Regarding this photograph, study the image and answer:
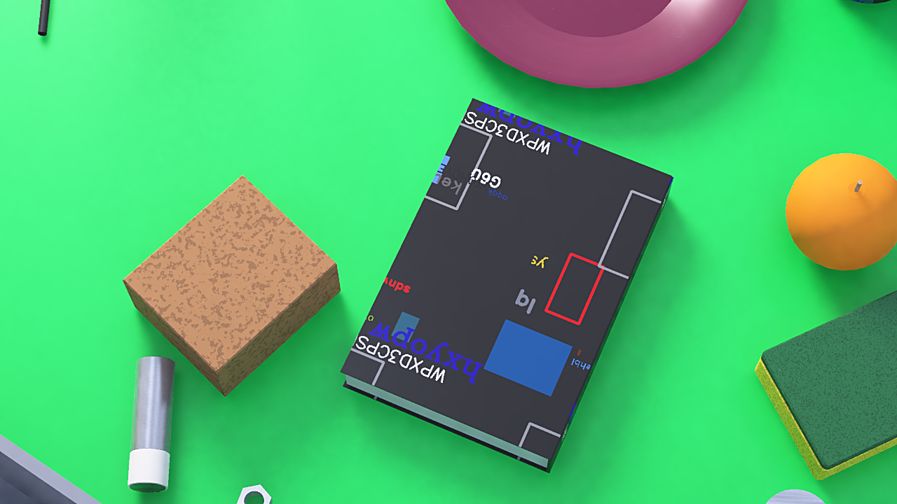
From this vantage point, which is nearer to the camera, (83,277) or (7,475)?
(7,475)

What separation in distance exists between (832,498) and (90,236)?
1.422 feet

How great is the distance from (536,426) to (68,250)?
0.284m

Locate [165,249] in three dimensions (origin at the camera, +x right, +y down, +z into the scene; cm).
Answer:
(-15.2, -0.1, 98.8)

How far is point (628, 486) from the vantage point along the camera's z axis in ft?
3.222

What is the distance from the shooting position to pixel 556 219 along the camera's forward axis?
39.84 inches

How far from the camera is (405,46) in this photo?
108.2 centimetres

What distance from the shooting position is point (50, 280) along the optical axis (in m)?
1.027

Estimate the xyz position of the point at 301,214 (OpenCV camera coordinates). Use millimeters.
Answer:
(-83, -21, 1042)

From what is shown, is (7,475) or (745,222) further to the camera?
(745,222)

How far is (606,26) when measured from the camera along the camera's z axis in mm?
1082

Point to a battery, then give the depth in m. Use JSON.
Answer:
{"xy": [151, 424], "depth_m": 0.973}

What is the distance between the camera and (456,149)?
3.373ft

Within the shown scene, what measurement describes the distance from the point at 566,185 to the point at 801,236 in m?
0.131

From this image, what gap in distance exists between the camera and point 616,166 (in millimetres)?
1024

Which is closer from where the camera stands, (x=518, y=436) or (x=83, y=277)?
(x=518, y=436)

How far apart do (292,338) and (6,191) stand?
0.188 meters

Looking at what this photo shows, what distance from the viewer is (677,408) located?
0.998 m
